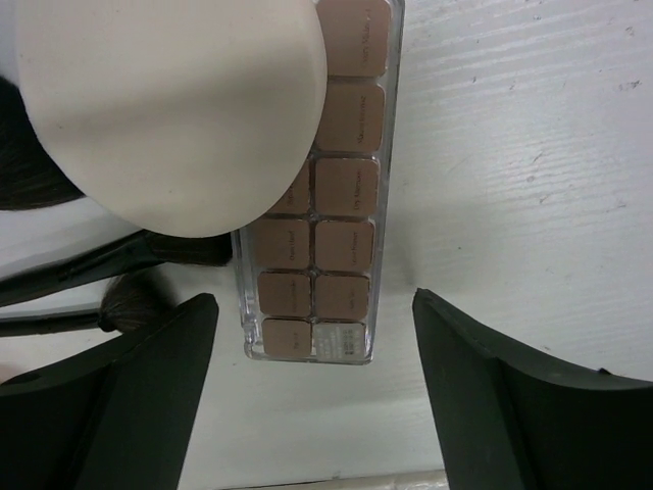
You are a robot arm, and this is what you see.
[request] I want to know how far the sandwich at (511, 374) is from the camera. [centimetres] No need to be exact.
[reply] not in the image
[request] Can you measure the spot at pixel (197, 231) to the round white puff at (173, 102), in centimetres? No need to be exact.
[reply] 4 cm
[request] Camera distance of the eyeshadow palette at (342, 204), in centimetres? No need to be exact.
[reply] 13 cm
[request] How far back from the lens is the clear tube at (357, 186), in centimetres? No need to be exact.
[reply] can't see any clear tube
[request] I need to know: is the spot at pixel (521, 29) over 5 cm from the camera?
[reply] yes
